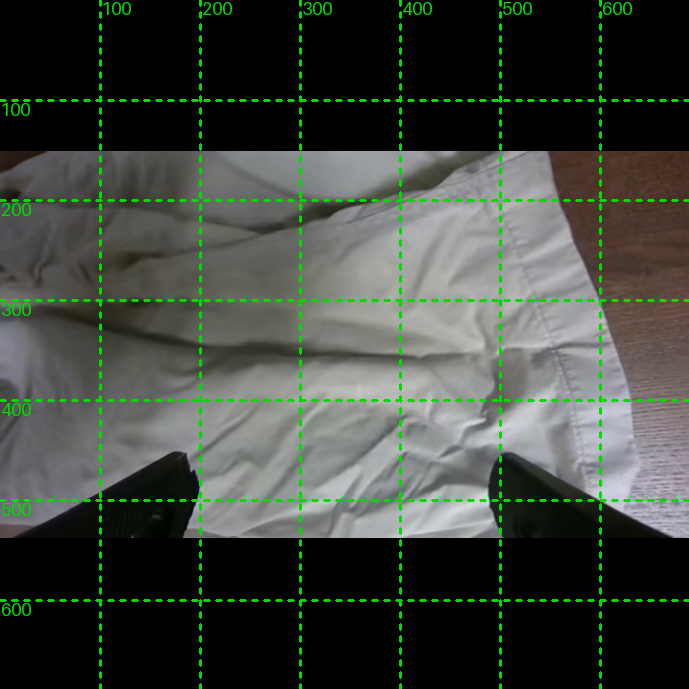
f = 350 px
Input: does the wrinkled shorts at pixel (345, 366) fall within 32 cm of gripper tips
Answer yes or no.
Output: yes
